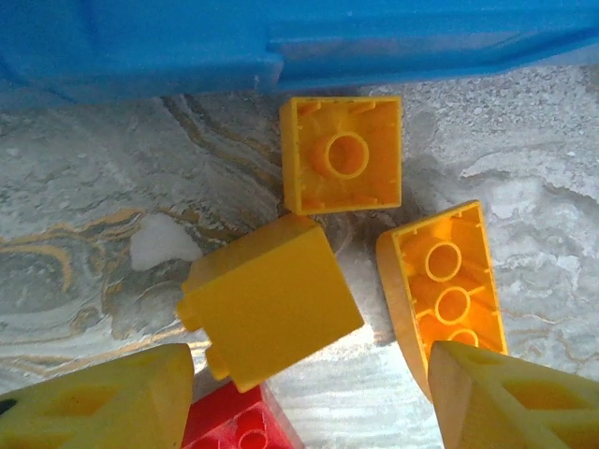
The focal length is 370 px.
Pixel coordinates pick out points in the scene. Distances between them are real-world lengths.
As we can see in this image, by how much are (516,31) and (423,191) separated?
66mm

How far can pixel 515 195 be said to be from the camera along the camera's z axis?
14.5 centimetres

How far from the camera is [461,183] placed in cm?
13.8

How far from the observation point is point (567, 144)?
0.482ft

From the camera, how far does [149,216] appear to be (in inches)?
4.49

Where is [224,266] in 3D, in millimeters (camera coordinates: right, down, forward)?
(-21, 11, 98)

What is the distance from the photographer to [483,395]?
0.065m

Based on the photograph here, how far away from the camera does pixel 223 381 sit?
0.422 ft

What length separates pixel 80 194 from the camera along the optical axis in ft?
0.355

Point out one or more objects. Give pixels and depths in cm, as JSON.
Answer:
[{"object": "red brick", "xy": [239, 426], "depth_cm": 11.3}, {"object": "blue bin", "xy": [282, 42], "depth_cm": 6.4}, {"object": "long orange brick", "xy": [447, 290], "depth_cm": 11.9}]

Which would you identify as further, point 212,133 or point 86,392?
point 212,133

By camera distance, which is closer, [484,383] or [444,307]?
[484,383]

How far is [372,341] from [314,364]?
0.078 feet

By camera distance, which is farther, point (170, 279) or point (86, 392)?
point (170, 279)

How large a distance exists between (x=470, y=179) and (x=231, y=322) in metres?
0.103

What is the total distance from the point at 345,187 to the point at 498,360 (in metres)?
0.059

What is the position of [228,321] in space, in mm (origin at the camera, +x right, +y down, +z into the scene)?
(-19, 24, 93)

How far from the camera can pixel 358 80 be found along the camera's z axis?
0.097 meters
